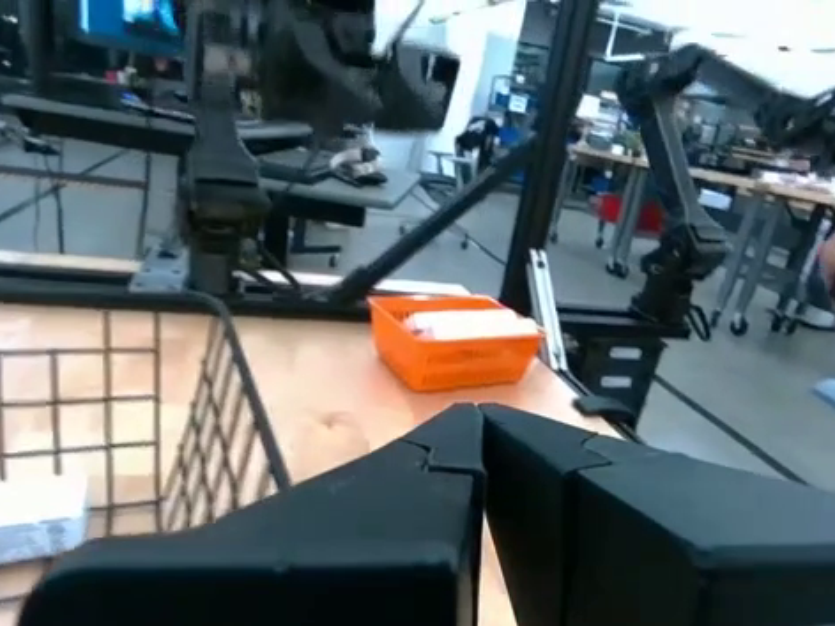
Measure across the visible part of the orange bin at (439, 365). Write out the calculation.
Physical size ≈ 16.3 cm
Opposite edges: (375, 343), (540, 343)
Size in pixels = 540 − 375 = 165 px
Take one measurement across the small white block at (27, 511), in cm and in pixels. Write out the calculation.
Physical size ≈ 4.0 cm
Opposite edges: (25, 480), (32, 559)
Size in pixels = √((32 − 25)² + (559 − 480)²) = 79 px
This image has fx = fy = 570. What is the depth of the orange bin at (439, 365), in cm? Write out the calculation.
Depth = focal length × physical size ÷ size in pixels = 570 × 16.3 ÷ 165 = 56.3 cm
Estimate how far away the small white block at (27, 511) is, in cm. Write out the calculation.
Depth = focal length × physical size ÷ size in pixels = 570 × 4.0 ÷ 79 = 28.9 cm
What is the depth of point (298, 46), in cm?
31.2
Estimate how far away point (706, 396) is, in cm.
280.7
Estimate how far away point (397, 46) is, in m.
0.357
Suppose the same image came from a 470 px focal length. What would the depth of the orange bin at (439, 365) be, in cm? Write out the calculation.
Depth = focal length × physical size ÷ size in pixels = 470 × 16.3 ÷ 165 = 46.4 cm
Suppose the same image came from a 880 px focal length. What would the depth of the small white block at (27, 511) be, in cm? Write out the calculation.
Depth = focal length × physical size ÷ size in pixels = 880 × 4.0 ÷ 79 = 44.6 cm
